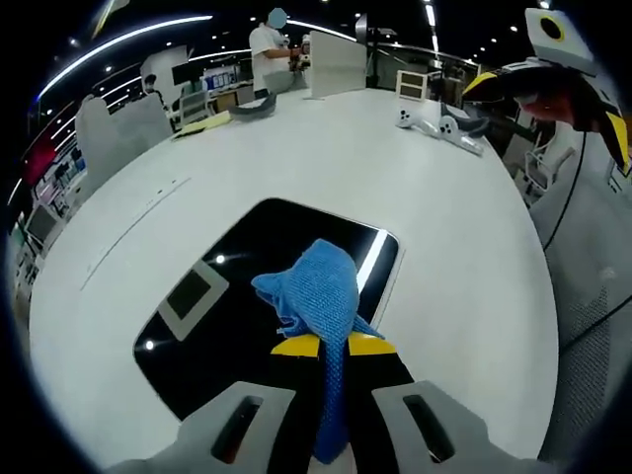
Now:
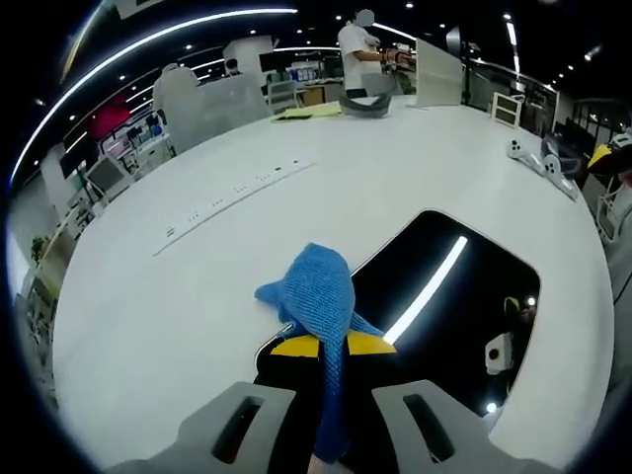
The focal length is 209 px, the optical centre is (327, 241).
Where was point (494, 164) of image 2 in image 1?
[374, 138]
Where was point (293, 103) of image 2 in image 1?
[205, 113]
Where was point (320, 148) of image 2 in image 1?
[199, 162]
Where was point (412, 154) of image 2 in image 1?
[280, 148]
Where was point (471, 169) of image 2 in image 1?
[341, 148]
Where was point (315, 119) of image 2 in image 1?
[209, 131]
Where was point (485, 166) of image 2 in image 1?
[361, 142]
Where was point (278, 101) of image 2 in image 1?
[191, 113]
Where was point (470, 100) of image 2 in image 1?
[378, 82]
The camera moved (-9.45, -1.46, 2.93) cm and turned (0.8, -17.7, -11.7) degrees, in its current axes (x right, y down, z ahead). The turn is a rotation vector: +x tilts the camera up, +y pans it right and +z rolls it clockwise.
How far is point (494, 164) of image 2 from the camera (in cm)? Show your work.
Match in image 1: (374, 138)
Lens distortion: too large to triangulate
Depth ≈ 30.9 cm
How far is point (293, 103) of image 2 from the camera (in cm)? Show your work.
Match in image 1: (205, 113)
Lens distortion: too large to triangulate
Depth ≈ 254.5 cm
